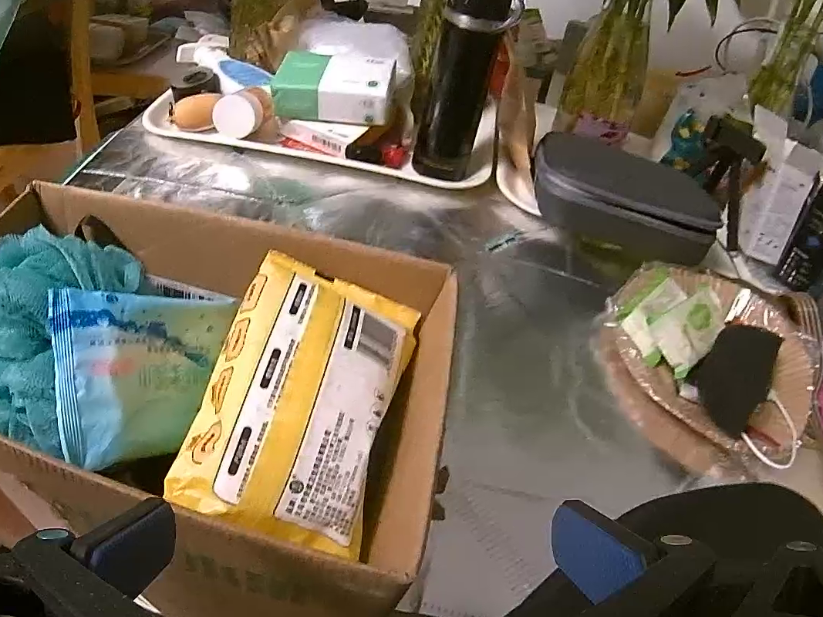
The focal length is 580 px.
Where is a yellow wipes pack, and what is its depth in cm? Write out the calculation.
Location: (316, 355)
Edge pixels: (212, 373), (377, 427)
Size in the image = sqrt((377 - 212)^2 + (427 - 373)^2) = 174 px
Actual size ≈ 7.7 cm
Depth = focal length * actual size / size in the image = 580 * 7.7 / 174 = 25.7 cm
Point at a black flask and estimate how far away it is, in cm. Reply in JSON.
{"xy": [483, 8], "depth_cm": 46.4}
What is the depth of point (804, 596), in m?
0.067
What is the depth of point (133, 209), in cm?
29.6
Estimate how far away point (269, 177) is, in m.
0.601
